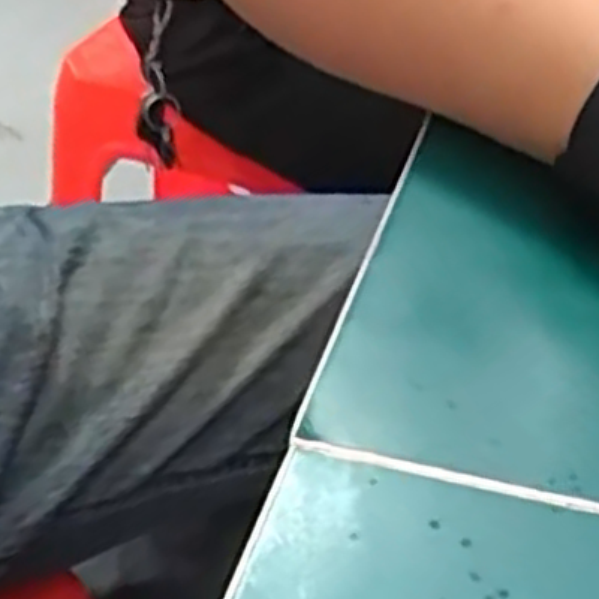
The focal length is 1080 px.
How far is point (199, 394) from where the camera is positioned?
1.728 ft

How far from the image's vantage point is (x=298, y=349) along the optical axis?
0.532 metres

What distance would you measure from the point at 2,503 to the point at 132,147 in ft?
1.927

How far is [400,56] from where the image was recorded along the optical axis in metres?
0.326

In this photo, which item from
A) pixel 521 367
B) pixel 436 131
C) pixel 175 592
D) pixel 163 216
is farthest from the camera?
pixel 175 592

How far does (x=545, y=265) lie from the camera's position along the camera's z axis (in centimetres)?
28.2

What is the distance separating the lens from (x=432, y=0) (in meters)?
0.313

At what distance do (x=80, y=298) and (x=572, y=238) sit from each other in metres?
0.291

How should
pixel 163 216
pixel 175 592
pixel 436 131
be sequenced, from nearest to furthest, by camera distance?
1. pixel 436 131
2. pixel 163 216
3. pixel 175 592

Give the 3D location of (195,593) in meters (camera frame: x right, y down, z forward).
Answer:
(-0.063, 0.180, 0.653)

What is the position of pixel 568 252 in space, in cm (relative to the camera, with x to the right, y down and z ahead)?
(7.1, -1.2, 28.0)

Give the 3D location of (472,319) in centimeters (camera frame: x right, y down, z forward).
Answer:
(4.7, 0.6, 29.0)

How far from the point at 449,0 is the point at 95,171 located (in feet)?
2.387

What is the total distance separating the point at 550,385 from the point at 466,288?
0.037 m

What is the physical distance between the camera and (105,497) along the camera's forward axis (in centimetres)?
51.2

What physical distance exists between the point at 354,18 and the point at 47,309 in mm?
231

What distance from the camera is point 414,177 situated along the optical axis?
30.9 cm

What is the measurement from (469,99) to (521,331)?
0.073 m

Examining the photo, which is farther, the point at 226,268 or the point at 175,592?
the point at 175,592

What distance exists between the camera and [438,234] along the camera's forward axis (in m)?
0.301

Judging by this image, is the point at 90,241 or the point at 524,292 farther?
the point at 90,241

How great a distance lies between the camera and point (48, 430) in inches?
19.87

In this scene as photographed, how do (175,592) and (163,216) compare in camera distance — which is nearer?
(163,216)
